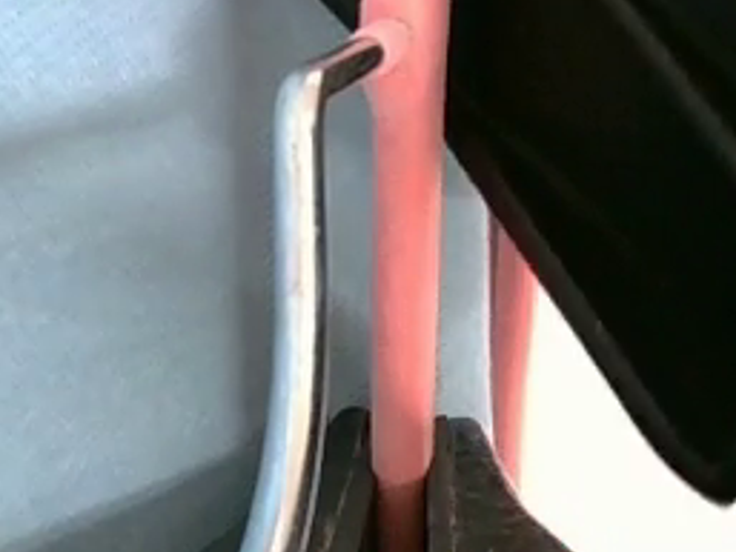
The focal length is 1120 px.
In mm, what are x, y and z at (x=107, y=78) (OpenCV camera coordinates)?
(-25, -19, 109)

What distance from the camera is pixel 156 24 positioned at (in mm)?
111

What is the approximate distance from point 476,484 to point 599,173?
33 millimetres

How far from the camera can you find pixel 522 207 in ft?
0.370

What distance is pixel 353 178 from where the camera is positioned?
0.428ft

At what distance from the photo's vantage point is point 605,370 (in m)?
0.107

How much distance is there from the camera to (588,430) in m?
0.199

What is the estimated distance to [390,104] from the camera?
0.110 meters

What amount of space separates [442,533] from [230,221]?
4.3 centimetres

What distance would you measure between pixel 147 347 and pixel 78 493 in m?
0.017

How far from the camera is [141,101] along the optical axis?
4.42 inches

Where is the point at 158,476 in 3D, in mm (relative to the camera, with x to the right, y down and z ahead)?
(-23, 22, 125)

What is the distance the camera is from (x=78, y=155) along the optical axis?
109 mm

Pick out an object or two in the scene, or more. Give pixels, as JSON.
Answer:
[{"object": "hook", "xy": [282, 470]}, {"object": "pink hanger bar", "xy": [410, 470]}]

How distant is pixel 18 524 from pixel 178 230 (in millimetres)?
34
